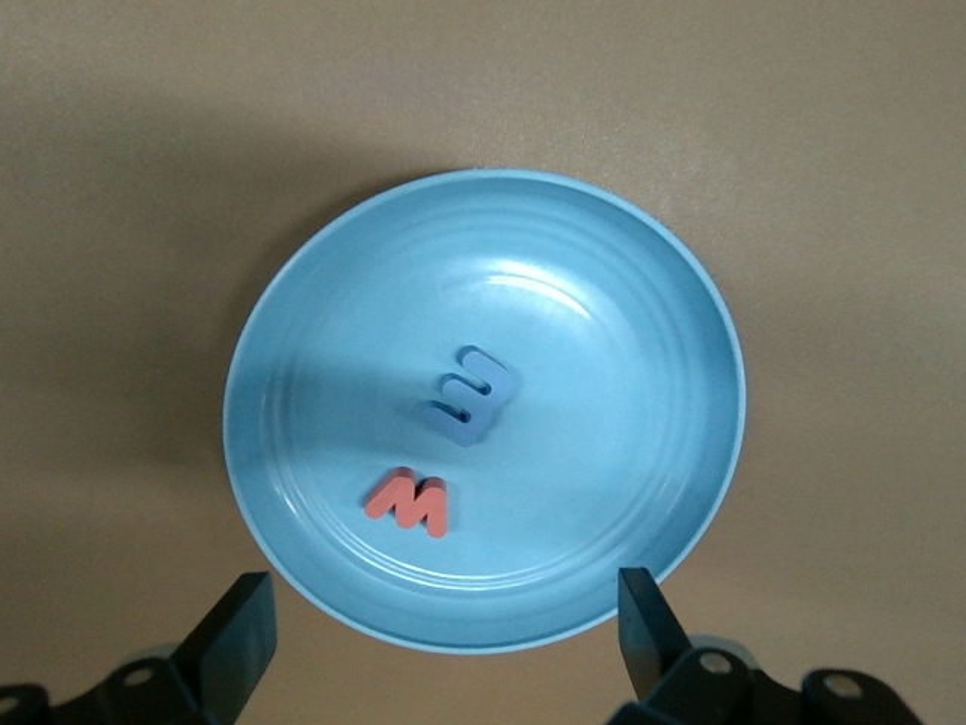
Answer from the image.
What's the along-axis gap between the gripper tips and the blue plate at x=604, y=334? The blue plate at x=604, y=334 is 7.8 centimetres ahead.
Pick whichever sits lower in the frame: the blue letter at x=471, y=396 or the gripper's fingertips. In the frame, the gripper's fingertips appear lower than the blue letter at x=471, y=396.
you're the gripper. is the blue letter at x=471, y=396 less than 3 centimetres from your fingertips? No
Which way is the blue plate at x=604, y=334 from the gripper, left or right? Right!
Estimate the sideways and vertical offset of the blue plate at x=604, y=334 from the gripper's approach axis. It's 5.9 centimetres right and 6.3 centimetres up.
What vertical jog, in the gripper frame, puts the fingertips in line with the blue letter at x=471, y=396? Move the gripper 4.0 centimetres up.
